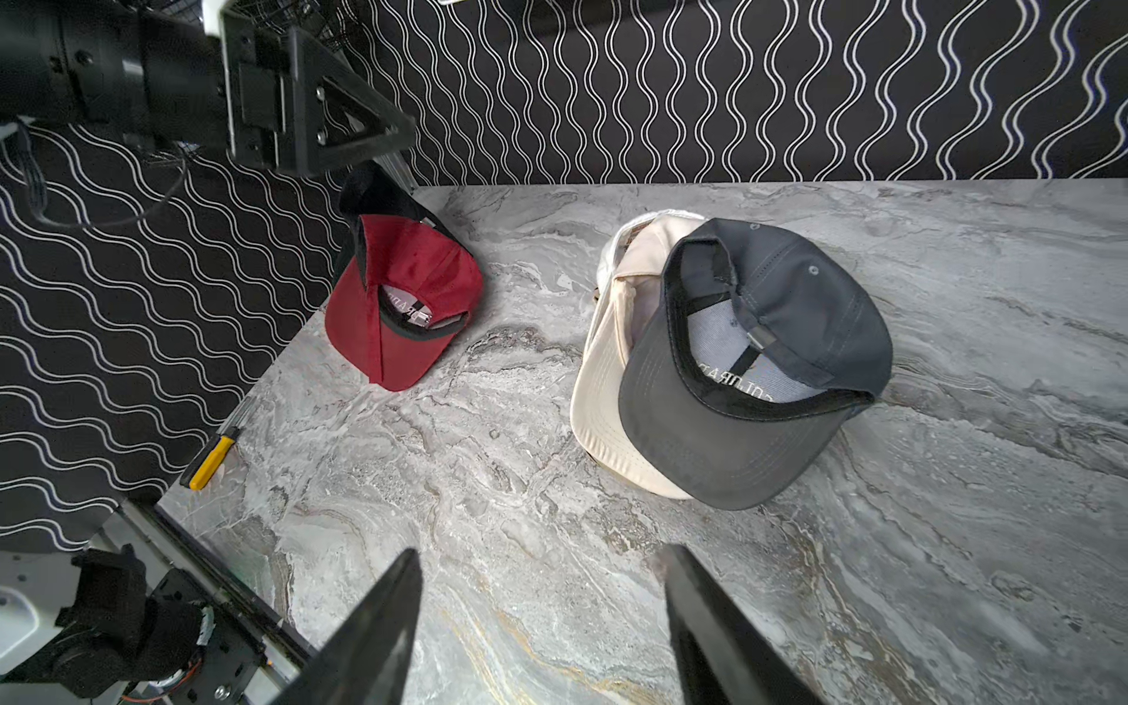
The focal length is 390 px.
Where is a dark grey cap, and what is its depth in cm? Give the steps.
Position in the image: (782, 341)
Edges: (643, 455), (835, 263)
Size in pixels = √((835 − 643)² + (455 − 263)²) = 272 px
Real size ≈ 23.3 cm
Depth = focal length × real size ÷ size in pixels = 390 × 23.3 ÷ 272 = 33.4 cm
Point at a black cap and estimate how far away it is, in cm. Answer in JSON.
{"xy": [372, 195], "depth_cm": 63.3}
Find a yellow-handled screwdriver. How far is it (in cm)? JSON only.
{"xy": [211, 460], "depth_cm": 56.5}
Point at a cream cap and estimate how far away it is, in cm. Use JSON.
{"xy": [610, 366], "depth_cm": 37.2}
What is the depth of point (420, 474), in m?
0.470
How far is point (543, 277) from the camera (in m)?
0.608
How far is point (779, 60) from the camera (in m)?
0.493
